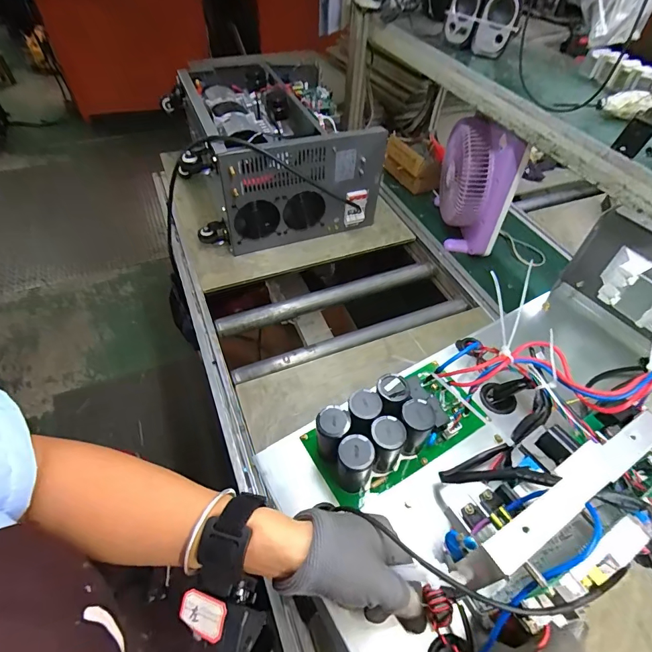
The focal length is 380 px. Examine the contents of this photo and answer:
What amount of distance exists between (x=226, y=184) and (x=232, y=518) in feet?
2.446

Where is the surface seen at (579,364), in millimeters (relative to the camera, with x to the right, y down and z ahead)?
(389, 59, 591)

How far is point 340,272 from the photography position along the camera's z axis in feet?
4.762

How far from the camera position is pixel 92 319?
1918 mm

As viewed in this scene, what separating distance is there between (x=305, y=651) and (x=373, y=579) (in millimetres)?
362

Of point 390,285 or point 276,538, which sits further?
point 390,285

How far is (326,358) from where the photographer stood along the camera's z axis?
0.811 metres

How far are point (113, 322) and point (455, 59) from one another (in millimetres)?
1814

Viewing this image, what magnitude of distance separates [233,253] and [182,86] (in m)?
0.500

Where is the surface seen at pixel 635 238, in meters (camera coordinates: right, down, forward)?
(0.391, -0.111, 0.486)

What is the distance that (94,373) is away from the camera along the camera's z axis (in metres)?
1.695

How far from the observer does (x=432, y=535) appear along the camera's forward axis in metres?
0.366

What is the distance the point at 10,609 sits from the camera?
0.181 metres

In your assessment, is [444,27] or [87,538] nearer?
[87,538]

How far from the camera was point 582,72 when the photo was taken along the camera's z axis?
818mm

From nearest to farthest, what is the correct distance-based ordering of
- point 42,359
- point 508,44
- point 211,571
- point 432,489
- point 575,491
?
1. point 575,491
2. point 211,571
3. point 432,489
4. point 508,44
5. point 42,359

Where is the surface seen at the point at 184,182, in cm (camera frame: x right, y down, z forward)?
(-43.2, -43.8, 117.6)

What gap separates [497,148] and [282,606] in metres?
0.939

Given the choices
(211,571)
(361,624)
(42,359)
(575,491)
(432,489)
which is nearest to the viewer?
(575,491)

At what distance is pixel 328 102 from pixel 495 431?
1.043 metres

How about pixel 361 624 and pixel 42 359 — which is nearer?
pixel 361 624

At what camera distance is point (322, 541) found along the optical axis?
10.70 inches

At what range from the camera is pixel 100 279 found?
2.127 m
